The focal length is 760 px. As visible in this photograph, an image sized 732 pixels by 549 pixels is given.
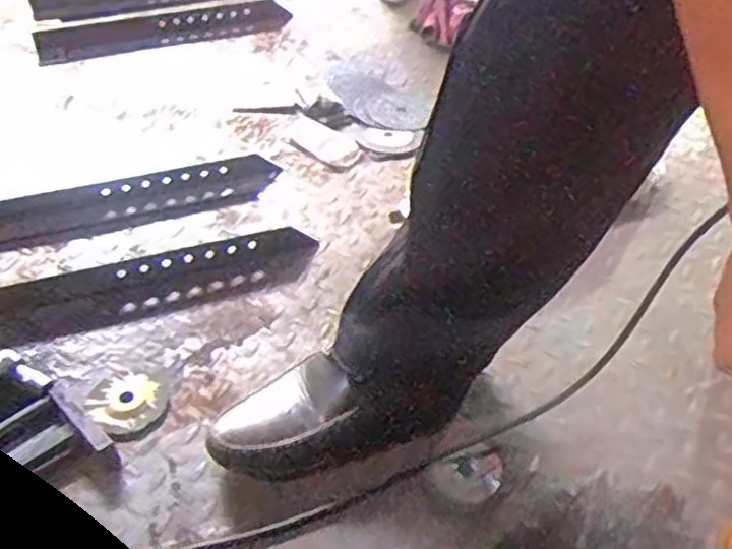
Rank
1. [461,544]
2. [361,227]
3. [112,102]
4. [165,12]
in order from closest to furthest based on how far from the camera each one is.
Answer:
[461,544]
[361,227]
[112,102]
[165,12]

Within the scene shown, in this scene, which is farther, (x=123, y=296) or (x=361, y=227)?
(x=361, y=227)

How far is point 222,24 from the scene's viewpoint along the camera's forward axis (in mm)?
1402

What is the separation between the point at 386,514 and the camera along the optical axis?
698mm

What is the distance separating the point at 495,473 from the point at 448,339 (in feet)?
0.494

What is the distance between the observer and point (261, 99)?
4.022 feet

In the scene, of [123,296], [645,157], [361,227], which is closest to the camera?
[645,157]

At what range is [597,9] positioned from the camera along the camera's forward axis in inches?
19.49

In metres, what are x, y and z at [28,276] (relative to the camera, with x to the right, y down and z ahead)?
(-0.415, 0.002, 0.929)

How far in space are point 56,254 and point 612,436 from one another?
27.14 inches

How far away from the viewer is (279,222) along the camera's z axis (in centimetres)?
101.0

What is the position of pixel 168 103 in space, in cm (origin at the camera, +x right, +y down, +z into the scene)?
(-32.0, -27.7, 122.3)

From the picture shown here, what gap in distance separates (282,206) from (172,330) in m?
0.250

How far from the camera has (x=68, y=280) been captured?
87.9 centimetres

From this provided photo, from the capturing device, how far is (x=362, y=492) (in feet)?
2.328

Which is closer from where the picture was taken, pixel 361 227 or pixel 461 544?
pixel 461 544

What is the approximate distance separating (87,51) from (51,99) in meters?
0.160

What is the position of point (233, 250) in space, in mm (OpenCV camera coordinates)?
(-162, -29, 927)

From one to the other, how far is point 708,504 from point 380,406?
32.8cm

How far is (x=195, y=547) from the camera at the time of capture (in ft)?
2.197

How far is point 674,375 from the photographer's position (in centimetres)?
84.3

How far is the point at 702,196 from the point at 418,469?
595 millimetres

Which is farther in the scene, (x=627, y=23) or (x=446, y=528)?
(x=446, y=528)
